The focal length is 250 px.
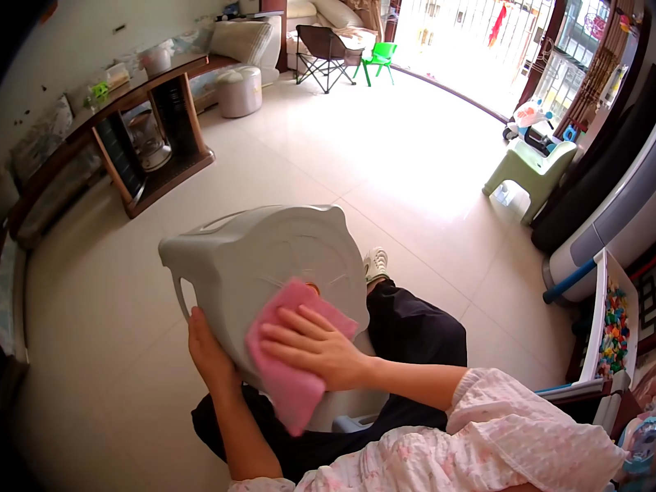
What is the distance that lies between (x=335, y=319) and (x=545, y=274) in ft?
4.281

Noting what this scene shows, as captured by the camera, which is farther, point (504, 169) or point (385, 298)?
point (504, 169)

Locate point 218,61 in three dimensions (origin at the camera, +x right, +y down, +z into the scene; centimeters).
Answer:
(-99.5, -159.2, 161.0)

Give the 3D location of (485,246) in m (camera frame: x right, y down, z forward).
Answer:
(0.786, -0.002, 1.092)

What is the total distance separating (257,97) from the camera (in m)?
1.571

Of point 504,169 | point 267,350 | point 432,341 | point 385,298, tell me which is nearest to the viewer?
point 267,350

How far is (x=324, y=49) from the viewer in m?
1.539

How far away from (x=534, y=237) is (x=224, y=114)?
2.239 meters

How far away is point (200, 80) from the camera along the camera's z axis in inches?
55.69

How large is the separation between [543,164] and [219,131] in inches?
82.86

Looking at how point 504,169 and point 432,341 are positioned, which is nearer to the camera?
point 432,341

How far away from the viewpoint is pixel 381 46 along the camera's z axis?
67.79 inches

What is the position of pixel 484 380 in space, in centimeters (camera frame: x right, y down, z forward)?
(21.6, 19.0, 26.8)

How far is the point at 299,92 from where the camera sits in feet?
6.688

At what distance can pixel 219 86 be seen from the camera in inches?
55.35

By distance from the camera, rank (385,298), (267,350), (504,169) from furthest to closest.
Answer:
(504,169)
(385,298)
(267,350)

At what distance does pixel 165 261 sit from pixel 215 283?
0.208 m

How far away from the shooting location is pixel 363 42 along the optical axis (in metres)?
2.086

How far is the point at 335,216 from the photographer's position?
36.4 centimetres

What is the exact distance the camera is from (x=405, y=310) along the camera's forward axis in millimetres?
679

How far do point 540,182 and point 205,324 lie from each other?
5.175ft

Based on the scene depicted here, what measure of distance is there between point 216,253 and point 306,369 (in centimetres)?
16.8
